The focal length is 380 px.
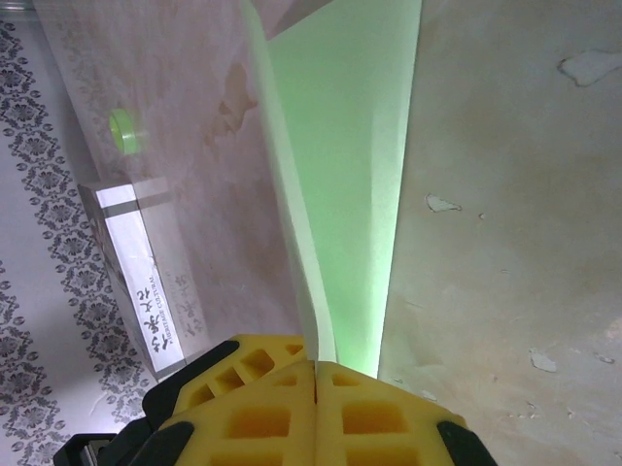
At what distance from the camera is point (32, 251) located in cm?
60.9

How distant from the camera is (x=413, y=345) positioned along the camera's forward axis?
0.496 ft

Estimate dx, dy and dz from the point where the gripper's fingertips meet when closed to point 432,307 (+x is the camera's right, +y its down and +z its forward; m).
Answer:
(0.043, -0.010, 0.044)

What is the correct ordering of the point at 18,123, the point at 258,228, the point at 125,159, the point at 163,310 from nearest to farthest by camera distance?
the point at 258,228 < the point at 125,159 < the point at 163,310 < the point at 18,123

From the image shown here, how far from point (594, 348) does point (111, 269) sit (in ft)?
1.85

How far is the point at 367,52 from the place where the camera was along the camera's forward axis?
0.12 m

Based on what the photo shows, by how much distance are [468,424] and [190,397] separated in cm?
10.3

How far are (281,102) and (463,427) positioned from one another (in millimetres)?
141

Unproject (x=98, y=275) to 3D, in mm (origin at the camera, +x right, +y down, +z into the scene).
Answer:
(-365, 65, 653)

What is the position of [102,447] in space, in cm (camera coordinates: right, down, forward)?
(-8.0, 8.1, 14.5)

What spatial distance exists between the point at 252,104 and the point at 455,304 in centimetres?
13.3

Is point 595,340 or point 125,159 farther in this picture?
point 125,159

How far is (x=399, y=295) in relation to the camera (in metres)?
0.15

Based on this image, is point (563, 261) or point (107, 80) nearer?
point (563, 261)

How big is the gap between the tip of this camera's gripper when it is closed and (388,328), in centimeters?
7.5

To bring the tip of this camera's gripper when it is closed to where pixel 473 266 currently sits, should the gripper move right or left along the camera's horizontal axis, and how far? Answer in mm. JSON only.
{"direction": "right", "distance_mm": 50}

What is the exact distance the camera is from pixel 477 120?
0.10 m

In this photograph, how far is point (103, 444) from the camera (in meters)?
0.15

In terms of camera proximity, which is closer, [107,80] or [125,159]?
[107,80]

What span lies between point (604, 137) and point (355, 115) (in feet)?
0.24

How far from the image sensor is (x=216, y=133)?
23.2 cm

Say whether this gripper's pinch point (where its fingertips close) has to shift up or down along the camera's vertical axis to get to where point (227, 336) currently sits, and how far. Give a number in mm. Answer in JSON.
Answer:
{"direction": "down", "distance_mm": 53}

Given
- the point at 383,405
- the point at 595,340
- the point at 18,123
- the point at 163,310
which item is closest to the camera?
the point at 383,405

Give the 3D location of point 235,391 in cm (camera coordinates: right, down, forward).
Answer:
(-1.5, 3.0, 7.4)

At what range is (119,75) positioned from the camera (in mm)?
357

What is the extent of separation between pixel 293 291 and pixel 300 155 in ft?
0.28

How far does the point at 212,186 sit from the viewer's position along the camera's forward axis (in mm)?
263
